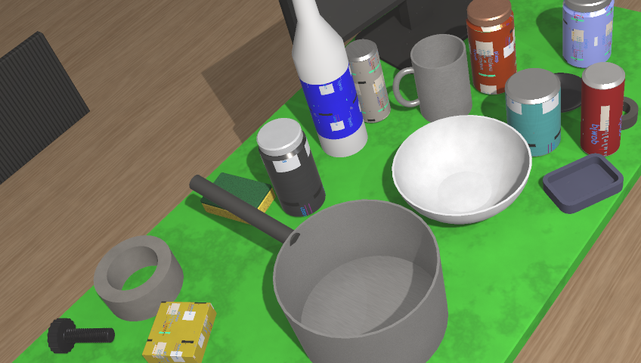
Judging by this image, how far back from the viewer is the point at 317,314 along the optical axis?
3.208ft

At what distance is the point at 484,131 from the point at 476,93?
140 millimetres

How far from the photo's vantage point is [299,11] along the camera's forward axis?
1.004 meters

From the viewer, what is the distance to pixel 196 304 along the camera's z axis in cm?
100.5

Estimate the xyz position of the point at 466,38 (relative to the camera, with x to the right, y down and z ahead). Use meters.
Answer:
(0.252, -0.247, 1.294)

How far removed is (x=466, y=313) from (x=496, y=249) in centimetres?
10.6

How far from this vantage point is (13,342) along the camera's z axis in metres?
2.236

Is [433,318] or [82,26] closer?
[433,318]

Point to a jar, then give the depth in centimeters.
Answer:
(291, 166), 102.4 centimeters

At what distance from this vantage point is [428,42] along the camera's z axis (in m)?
1.147

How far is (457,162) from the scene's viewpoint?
109.6 centimetres

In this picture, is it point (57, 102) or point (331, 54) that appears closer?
point (331, 54)

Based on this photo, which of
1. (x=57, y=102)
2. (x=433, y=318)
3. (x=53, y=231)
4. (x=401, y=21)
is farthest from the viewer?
(x=57, y=102)

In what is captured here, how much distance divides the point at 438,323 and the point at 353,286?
148 mm

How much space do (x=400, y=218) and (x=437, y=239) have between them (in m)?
0.104

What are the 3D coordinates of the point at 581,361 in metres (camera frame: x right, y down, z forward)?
(0.623, 0.430, 1.782)

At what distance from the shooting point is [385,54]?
1305mm

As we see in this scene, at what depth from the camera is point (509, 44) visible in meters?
1.117
